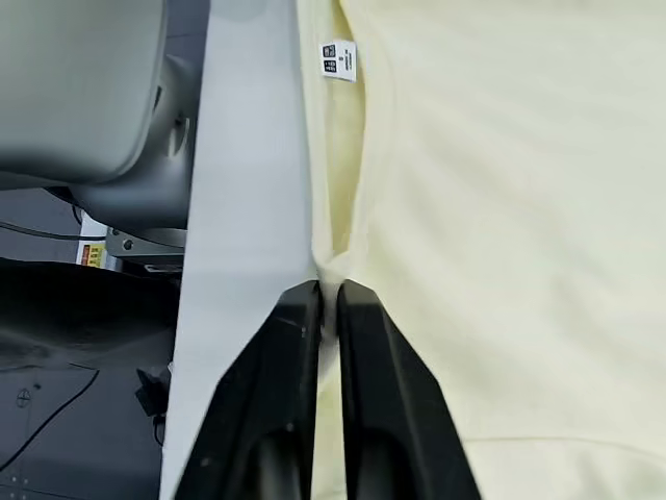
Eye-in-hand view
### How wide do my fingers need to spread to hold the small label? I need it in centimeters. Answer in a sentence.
Side to side, the width of the small label is about 1.7 centimeters.

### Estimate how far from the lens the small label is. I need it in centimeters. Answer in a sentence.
The camera is separated from the small label by 15.1 centimeters.

